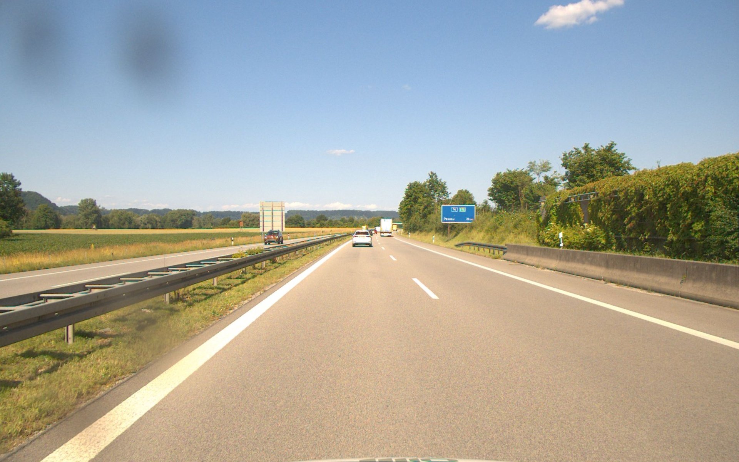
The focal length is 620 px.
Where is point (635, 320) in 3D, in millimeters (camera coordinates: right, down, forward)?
(4574, 1566, 10934)

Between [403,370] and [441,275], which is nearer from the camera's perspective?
[403,370]

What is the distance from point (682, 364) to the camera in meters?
7.26

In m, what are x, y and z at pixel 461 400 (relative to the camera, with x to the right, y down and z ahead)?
(0.77, 1.49, 5.62)

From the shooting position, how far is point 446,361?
724cm

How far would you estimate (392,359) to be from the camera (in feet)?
24.2

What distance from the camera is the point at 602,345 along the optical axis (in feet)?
27.6

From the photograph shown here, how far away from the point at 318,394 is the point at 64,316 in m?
3.23

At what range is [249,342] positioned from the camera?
830 cm

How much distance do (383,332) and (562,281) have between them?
11.7 meters

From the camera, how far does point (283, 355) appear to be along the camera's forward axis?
742cm

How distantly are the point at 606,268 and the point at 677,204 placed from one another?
299 cm

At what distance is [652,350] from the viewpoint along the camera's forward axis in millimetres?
8147

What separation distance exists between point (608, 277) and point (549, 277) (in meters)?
2.03

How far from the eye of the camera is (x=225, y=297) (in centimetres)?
1319

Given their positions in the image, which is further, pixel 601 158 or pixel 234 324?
pixel 601 158

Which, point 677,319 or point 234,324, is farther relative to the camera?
point 677,319

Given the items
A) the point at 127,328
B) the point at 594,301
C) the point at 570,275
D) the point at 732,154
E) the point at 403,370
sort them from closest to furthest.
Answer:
the point at 403,370
the point at 127,328
the point at 594,301
the point at 732,154
the point at 570,275

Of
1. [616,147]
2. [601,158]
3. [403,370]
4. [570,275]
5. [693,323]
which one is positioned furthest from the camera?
[601,158]

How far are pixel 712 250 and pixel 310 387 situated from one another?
47.0ft

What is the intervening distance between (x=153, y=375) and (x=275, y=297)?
24.5ft

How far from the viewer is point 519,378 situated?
643 centimetres

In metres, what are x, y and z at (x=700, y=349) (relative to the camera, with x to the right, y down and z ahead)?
(4.33, 1.55, 8.30)
